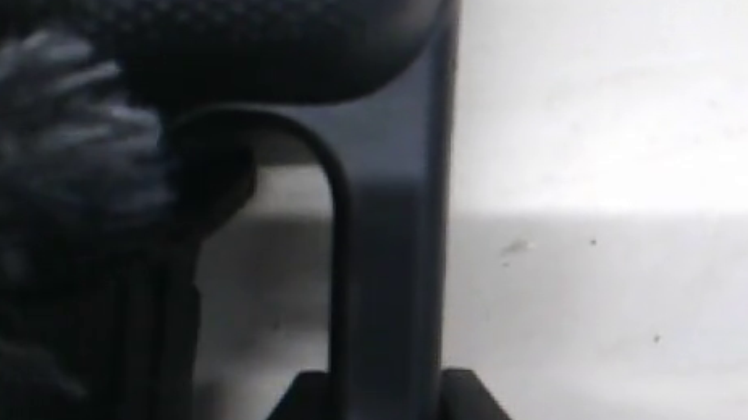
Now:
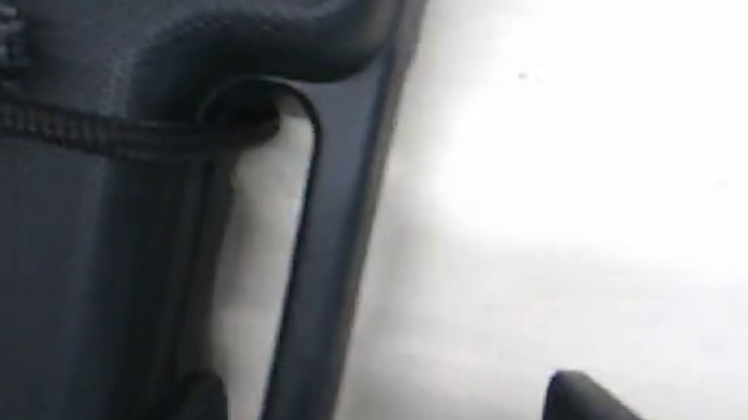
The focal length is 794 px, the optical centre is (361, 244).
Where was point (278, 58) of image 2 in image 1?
moved
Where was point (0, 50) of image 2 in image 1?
moved
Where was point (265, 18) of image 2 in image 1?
moved
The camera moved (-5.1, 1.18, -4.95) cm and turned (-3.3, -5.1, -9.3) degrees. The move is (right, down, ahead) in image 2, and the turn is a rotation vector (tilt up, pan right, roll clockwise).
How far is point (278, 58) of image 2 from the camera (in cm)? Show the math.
In image 1: it moved, so can't triangulate
Depth by eye ~ 15.0 cm
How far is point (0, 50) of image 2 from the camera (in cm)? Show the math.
In image 1: it moved, so can't triangulate
Depth by eye ~ 14.3 cm
